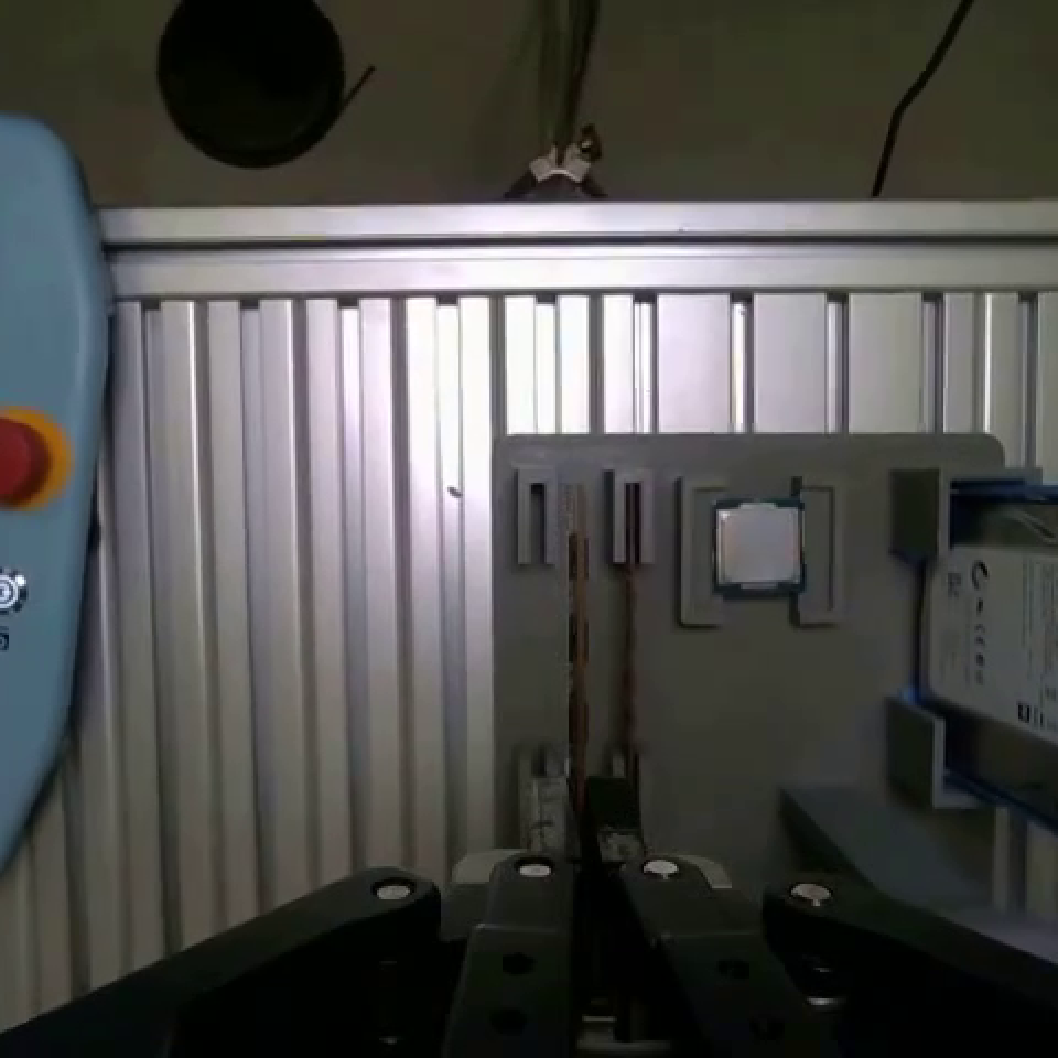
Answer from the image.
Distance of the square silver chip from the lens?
338 millimetres

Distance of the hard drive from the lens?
273 millimetres

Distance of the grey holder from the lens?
353 millimetres

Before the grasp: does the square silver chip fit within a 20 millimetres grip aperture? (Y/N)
N

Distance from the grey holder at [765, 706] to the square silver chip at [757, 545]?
68 millimetres

